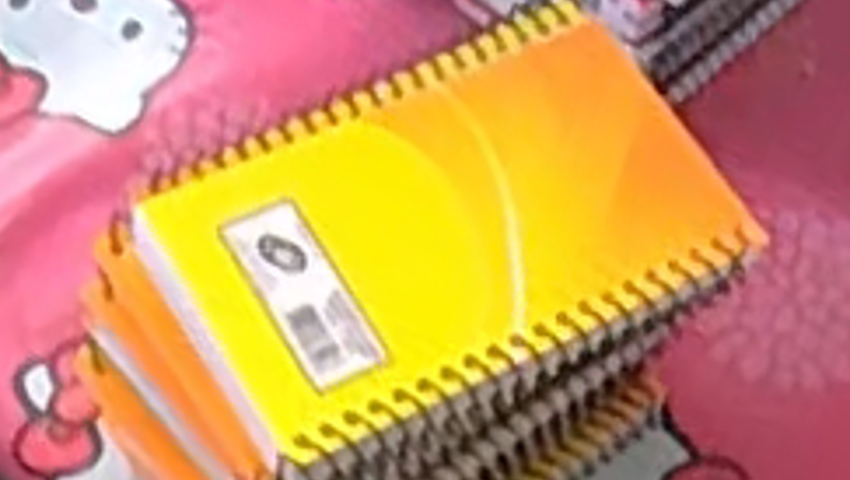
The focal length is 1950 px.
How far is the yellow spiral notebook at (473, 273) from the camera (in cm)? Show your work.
Edges: (153, 381), (691, 135)
True size ≈ 14.3 cm
Size in pixels = √((691 - 153)² + (381 - 135)²) = 592 px
Depth = focal length × true size / size in pixels = 1950 × 14.3 / 592 = 47.1 cm
